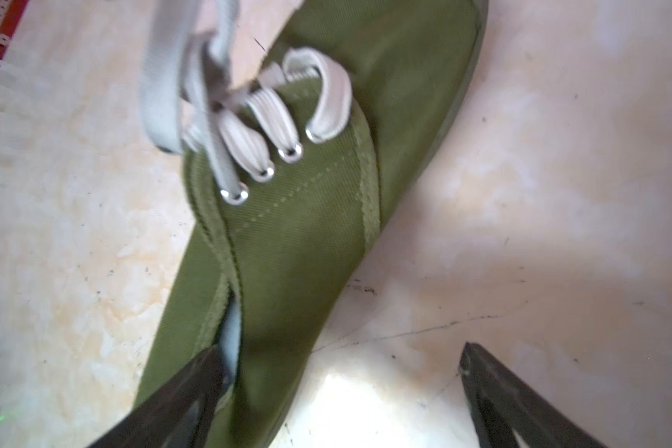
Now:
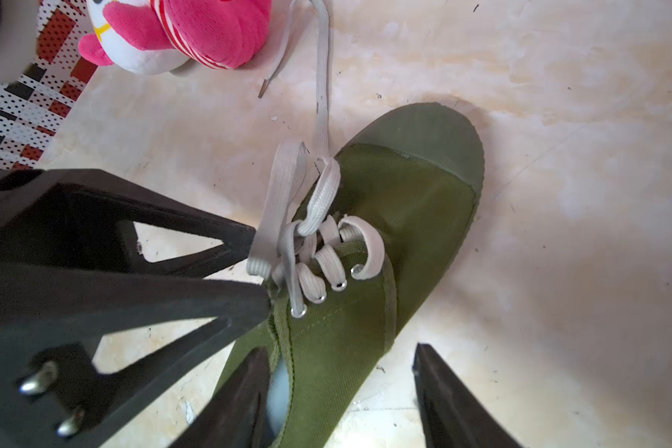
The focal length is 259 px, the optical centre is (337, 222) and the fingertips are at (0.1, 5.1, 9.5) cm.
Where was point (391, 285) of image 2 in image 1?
[368, 151]
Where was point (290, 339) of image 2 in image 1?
[229, 237]
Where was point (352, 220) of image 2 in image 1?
[301, 52]
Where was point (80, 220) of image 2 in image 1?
out of view
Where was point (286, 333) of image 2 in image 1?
[221, 228]
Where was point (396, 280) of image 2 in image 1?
[374, 147]
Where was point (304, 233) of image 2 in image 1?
[218, 54]
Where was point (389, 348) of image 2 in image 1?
[371, 248]
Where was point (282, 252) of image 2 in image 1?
[189, 92]
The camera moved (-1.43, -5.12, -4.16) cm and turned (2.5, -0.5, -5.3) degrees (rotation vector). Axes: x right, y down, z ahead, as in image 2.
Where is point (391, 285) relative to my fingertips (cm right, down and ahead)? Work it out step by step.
Same point in image 1: (368, 151)
Lens distortion: small
Without the rotation = (368, 151) rotated by (-2.5, 0.5, 5.3) degrees = (376, 166)
Disparity in y = 166 - 285 = -119 px
Pixels from centre = 166 - 222 = -56 px
Depth = (focal length * move down - pixels from centre * move ahead) / disparity = (259 * (-5.12) - (-56) * (-4.16)) / (-119) = (-1326.08 - 232.96) / (-119) = -1559.04 / (-119) = 13.1 cm
Right of the camera ≈ 2.8 cm
Down from the camera ≈ 3.0 cm
Offset = (right, down, depth) - fingertips = (2.8, 3.0, 13.1) - (0.1, 5.1, 9.5) = (2.7, -2.1, 3.6) cm
Between the fingers? no
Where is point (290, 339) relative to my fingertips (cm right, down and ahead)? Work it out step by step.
Same point in image 1: (229, 237)
Lens distortion: small
Without the rotation = (229, 237) rotated by (-2.5, 0.5, 5.3) degrees = (230, 238)
Disparity in y = 238 - 339 = -101 px
Pixels from centre = 238 - 222 = 16 px
Depth = (focal length * move down - pixels from centre * move ahead) / disparity = (259 * (-5.12) - 16 * (-4.16)) / (-101) = (-1326.08 - (-66.56)) / (-101) = -1259.52 / (-101) = 12.5 cm
Right of the camera ≈ -2.3 cm
Down from the camera ≈ 5.3 cm
Offset = (right, down, depth) - fingertips = (-2.3, 5.3, 12.5) - (0.1, 5.1, 9.5) = (-2.4, 0.2, 3.0) cm
Between the fingers? no
